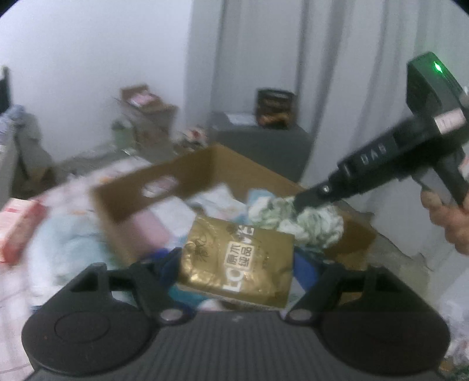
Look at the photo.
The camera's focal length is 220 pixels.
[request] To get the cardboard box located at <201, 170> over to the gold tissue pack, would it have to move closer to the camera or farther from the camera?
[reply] closer
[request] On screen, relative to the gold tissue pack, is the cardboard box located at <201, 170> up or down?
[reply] up
